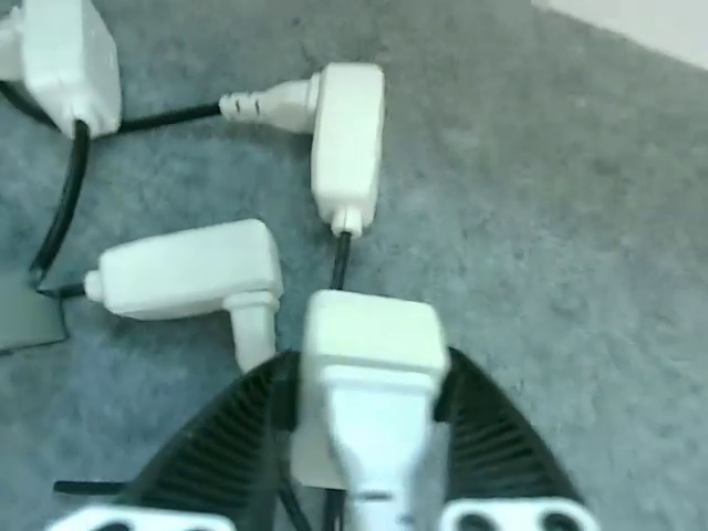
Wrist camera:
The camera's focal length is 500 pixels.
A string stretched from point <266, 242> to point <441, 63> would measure 110 mm.
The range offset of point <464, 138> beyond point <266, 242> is 46 mm.
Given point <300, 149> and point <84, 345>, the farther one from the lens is point <300, 149>.
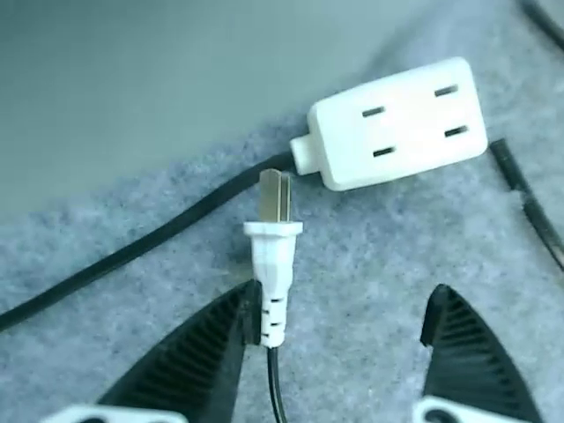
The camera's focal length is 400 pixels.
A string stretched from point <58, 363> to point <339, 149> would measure 113 mm.
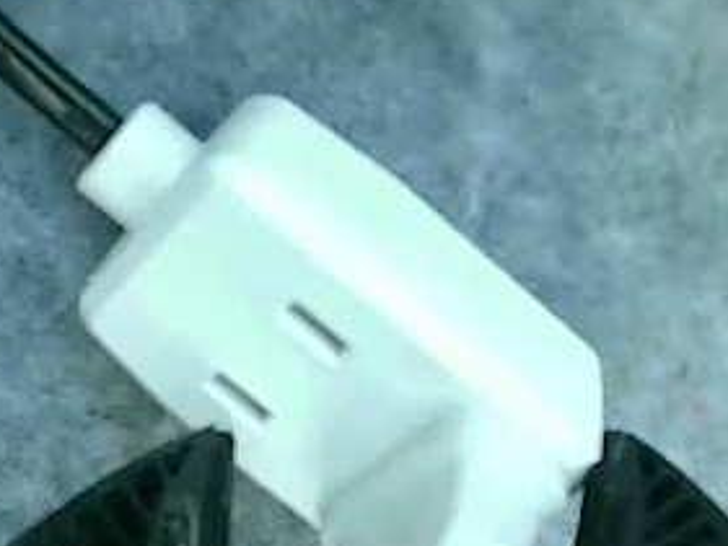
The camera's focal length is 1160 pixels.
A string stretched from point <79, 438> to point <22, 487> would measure 8 mm.
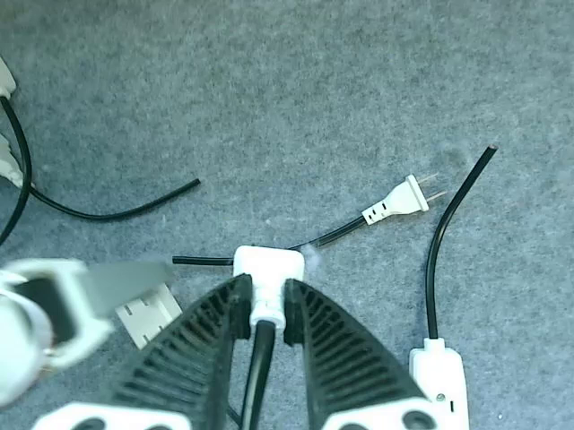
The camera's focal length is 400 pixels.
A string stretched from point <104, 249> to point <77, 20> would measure 165 mm.
